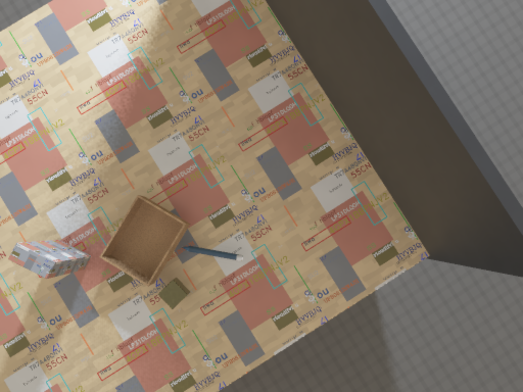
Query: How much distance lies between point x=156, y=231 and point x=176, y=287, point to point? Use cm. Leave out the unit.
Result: 13.3
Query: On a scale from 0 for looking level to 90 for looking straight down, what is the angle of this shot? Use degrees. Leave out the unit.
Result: 87
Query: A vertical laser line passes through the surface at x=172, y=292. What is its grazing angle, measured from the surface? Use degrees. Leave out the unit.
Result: 90
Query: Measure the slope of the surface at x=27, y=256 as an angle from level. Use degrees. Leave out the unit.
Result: 1
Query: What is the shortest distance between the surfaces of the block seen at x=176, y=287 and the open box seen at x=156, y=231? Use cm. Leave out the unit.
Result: 2.4
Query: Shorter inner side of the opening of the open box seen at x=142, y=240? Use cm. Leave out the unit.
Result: 10.9
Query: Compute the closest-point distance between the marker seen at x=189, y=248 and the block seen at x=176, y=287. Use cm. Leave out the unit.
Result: 6.2
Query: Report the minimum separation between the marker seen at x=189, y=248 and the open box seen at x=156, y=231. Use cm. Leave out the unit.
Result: 1.0
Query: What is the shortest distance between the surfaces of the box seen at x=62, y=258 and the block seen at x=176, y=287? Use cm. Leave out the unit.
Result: 17.2
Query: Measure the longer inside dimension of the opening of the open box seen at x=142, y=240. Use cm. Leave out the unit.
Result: 14.2
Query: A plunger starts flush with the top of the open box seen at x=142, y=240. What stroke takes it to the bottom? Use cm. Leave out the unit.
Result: 6.2
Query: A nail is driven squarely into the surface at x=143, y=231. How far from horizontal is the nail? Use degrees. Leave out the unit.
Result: 90
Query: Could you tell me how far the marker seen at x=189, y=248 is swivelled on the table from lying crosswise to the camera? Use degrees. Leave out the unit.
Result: 10
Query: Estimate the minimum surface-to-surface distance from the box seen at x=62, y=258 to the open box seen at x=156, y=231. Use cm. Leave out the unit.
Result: 3.8
